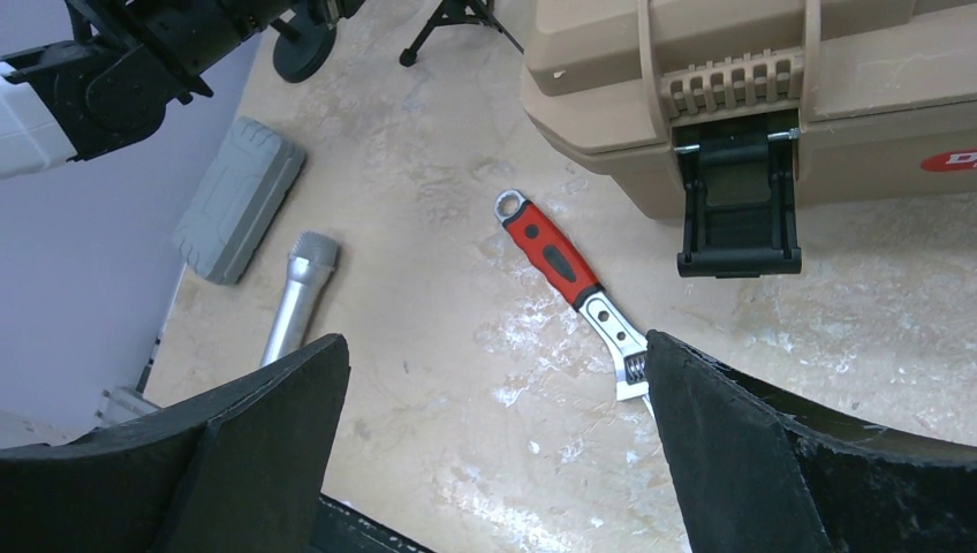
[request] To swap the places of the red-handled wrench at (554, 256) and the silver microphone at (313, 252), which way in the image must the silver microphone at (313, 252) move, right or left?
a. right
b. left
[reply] a
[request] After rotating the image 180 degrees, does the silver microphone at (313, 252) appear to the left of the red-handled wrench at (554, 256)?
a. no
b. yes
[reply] a
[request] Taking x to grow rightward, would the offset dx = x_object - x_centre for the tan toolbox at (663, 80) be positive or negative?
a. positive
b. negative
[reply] a
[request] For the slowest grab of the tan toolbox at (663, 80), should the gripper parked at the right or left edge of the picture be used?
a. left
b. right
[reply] a
